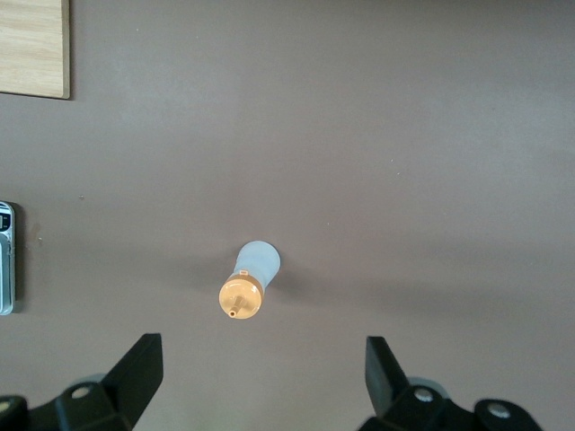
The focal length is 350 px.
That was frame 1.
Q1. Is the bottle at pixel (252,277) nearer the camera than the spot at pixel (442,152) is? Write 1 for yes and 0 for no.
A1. 1

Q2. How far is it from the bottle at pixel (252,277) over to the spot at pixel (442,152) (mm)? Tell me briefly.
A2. approx 345 millimeters

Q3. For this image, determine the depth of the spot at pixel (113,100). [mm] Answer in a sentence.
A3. Its depth is about 547 millimeters.

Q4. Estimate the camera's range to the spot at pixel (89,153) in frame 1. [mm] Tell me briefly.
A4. Somewhere near 566 millimeters.

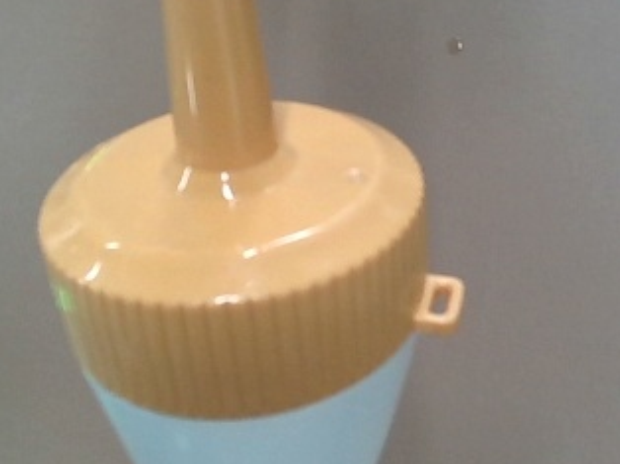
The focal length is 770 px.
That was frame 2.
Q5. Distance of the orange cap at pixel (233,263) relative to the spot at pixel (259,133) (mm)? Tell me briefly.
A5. Somewhere around 20 millimeters.

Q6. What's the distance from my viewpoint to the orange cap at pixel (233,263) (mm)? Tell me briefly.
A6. Looks like 82 millimeters.

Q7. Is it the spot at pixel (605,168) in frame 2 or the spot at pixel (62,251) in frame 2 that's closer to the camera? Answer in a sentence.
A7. That's the spot at pixel (62,251) in frame 2.

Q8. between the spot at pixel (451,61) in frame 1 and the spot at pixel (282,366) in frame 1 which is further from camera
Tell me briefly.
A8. The spot at pixel (282,366) in frame 1.

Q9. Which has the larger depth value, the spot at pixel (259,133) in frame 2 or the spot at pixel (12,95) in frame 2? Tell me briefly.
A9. the spot at pixel (12,95) in frame 2

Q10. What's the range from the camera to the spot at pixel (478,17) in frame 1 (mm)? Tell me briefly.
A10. Maybe 495 millimeters.

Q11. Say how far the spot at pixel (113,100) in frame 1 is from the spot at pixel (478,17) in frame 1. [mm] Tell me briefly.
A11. Just about 562 millimeters.

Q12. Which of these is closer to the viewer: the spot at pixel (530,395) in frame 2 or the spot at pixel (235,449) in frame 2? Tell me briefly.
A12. The spot at pixel (235,449) in frame 2, it seems.

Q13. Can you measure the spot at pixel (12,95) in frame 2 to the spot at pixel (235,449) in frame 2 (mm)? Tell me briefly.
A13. About 495 millimeters.

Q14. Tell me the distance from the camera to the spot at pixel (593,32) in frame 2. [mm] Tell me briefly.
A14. 390 millimeters or so.

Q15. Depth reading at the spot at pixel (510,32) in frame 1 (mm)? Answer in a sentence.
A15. It's about 496 millimeters away.

